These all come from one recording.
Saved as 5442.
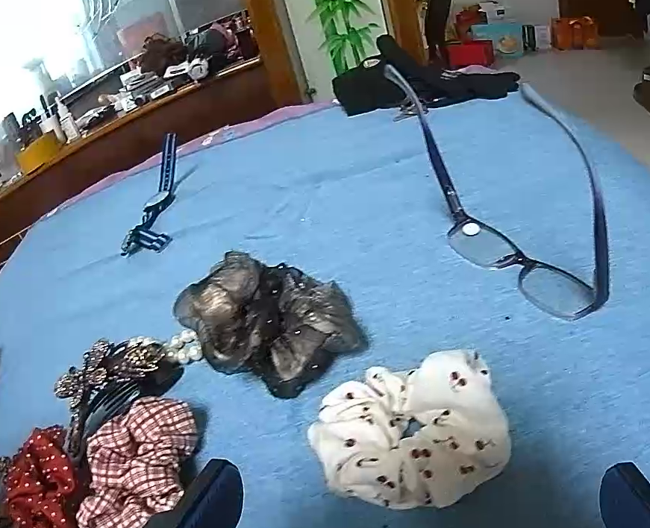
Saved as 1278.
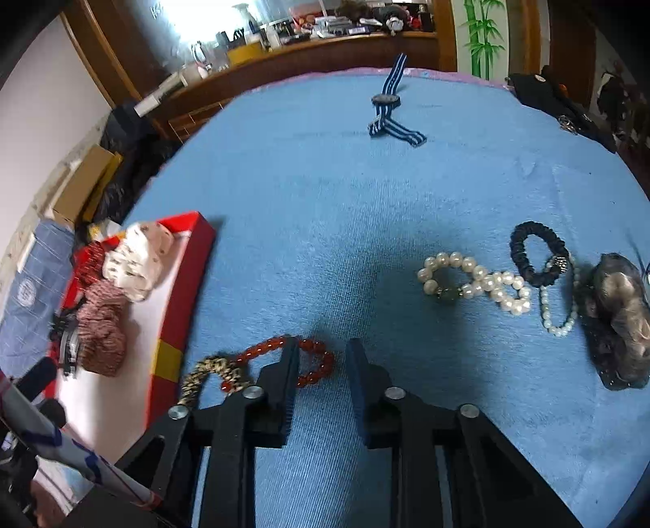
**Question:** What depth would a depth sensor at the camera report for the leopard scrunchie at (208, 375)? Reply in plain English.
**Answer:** 155 millimetres, roughly.

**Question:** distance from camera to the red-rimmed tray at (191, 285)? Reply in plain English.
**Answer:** That's 184 millimetres.

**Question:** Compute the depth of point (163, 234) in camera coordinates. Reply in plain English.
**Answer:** That's 199 millimetres.

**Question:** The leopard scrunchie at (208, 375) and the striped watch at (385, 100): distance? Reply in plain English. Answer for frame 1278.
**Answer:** Around 379 millimetres.

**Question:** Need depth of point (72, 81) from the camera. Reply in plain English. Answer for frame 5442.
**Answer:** Close to 2327 millimetres.

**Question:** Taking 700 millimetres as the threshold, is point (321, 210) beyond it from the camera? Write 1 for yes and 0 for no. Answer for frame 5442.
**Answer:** 0

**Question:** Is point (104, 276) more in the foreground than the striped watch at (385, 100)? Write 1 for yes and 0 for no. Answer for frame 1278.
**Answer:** 1

